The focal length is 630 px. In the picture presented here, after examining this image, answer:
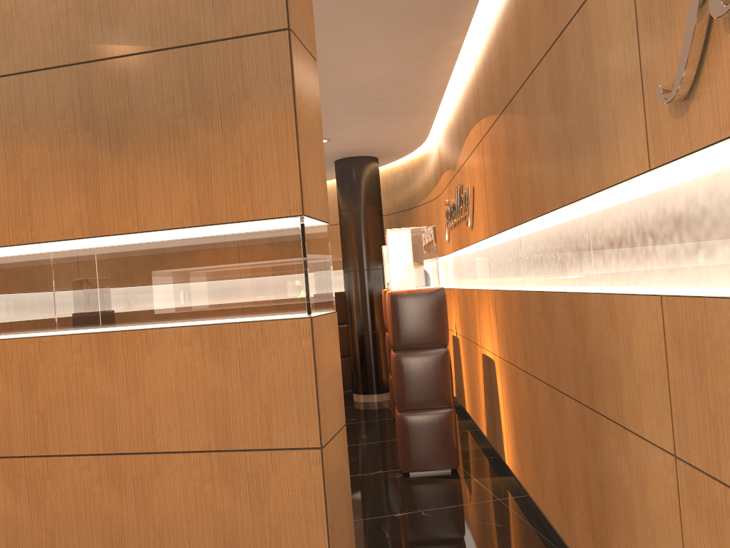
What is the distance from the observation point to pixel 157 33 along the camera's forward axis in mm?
2626

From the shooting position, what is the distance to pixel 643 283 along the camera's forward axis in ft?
7.10

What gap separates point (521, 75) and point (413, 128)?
3.79m

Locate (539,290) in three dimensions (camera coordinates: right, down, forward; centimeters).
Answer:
(97, 9, 353)

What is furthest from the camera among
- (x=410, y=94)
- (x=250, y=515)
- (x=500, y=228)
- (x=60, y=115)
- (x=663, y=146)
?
(x=410, y=94)

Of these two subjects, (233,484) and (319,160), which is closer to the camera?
(233,484)

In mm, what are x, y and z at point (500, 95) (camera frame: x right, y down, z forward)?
(874, -1149, 4067)

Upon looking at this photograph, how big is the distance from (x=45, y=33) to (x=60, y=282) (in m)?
1.08

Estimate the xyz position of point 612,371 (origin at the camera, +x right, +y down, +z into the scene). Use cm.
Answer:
(98, 39, 251)

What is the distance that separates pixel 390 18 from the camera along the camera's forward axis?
4190 millimetres

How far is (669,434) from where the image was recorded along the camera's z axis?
204 centimetres

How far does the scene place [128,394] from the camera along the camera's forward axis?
2648 mm

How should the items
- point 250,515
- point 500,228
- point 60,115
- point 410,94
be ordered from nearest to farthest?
point 250,515
point 60,115
point 500,228
point 410,94

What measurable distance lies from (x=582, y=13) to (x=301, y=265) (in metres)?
1.50

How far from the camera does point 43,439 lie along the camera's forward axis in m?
2.73

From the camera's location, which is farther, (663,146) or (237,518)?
(237,518)

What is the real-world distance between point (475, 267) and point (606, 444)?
3.10 metres

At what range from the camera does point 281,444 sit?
2.52 meters

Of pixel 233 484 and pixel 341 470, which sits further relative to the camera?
pixel 341 470

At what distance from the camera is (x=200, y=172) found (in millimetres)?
2587

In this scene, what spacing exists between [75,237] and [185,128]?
0.68 meters

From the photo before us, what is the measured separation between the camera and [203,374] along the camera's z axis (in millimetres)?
2581

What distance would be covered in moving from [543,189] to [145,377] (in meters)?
2.13
